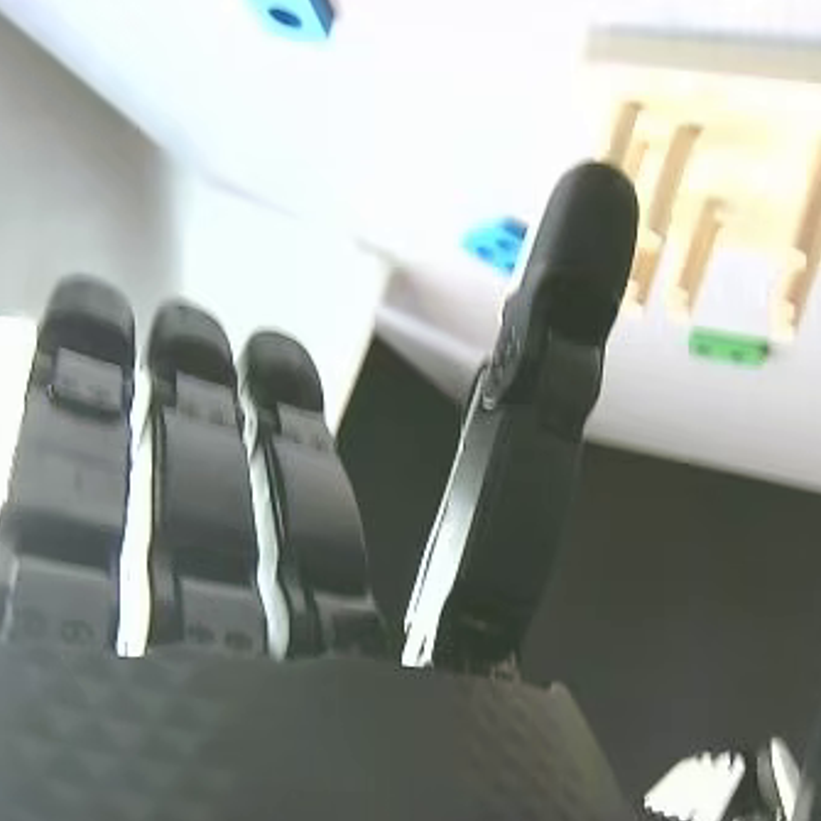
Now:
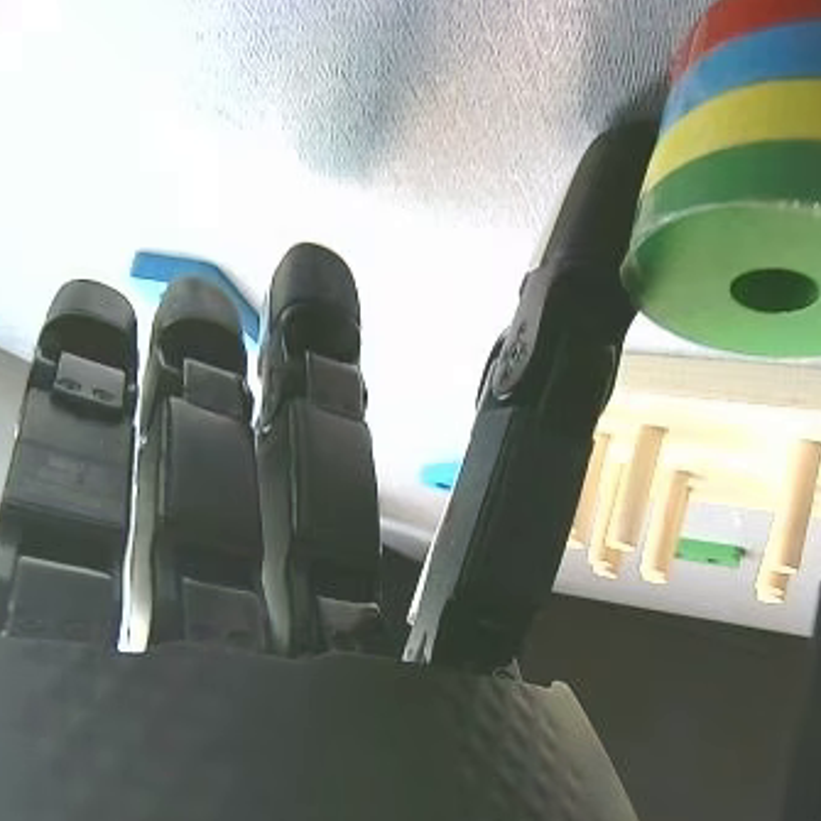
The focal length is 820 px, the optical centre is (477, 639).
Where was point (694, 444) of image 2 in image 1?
[722, 152]
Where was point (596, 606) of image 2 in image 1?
[621, 447]
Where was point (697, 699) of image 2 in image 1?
[709, 543]
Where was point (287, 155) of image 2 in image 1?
out of view
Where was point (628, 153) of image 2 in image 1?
out of view
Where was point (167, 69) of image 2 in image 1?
out of view
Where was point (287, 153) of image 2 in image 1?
out of view
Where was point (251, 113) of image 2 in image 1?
out of view
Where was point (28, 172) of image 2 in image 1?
out of view
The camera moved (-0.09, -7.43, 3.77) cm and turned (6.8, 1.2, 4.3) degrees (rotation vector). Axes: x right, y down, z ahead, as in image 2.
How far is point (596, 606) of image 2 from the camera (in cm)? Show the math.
Match in image 1: (621, 447)
Lens distortion: small
Without the rotation = (621, 447) rotated by (-6.8, -1.2, -4.3) degrees = (590, 538)
Shift in y = 538 - 606 = -68 px
Pixels from centre = 538 - 639 = -101 px
Depth = (focal length · move down - pixels from centre · move ahead) / shift = (820 · (-7.43) - (-101) · 3.77) / (-68) = (-6092.6 - (-380.77)) / (-68) = -5711.83 / (-68) = 84.0 cm
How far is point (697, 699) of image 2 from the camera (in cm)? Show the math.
Match in image 1: (709, 543)
Lens distortion: small
Without the rotation = (709, 543) rotated by (-6.8, -1.2, -4.3) degrees = (685, 625)
Shift in y = 625 - 699 = -74 px
Pixels from centre = 625 - 639 = -14 px
Depth = (focal length · move down - pixels from centre · move ahead) / shift = (820 · (-7.43) - (-14) · 3.77) / (-74) = (-6092.6 - (-52.78)) / (-74) = -6039.82 / (-74) = 81.6 cm
